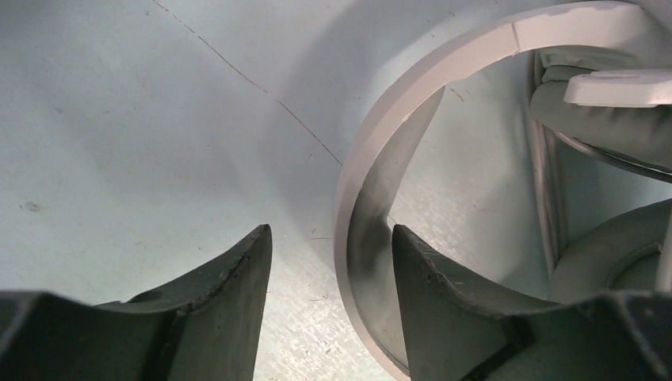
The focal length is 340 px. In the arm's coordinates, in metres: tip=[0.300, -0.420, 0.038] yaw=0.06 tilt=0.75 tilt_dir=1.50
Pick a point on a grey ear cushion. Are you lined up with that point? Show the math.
Grey ear cushion: pixel (621, 244)
Spot straight below the gripper: (332, 231)
Offset right in the image ~ 0.146 m
Offset up in the image ~ -0.011 m
Image right, in the arm's axes = (cos(yaw), sin(yaw)) = (cos(0.06), sin(0.06)) = (0.998, 0.060)
Image up, in the arm's axes = (-sin(yaw), cos(yaw)) = (-0.060, 0.998)
Move = offset right * image right + offset up * image up = 0.146 * (0.998, 0.060) + (-0.011) * (-0.060, 0.998) = (0.146, -0.002) m
Goal = tip + move = (0.300, -0.420) + (0.146, -0.002) = (0.446, -0.422) m
Distance to move = sqrt(0.146**2 + (-0.002)**2) = 0.146 m
Lined up (within 0.02 m)? 0.146 >= 0.02, so no
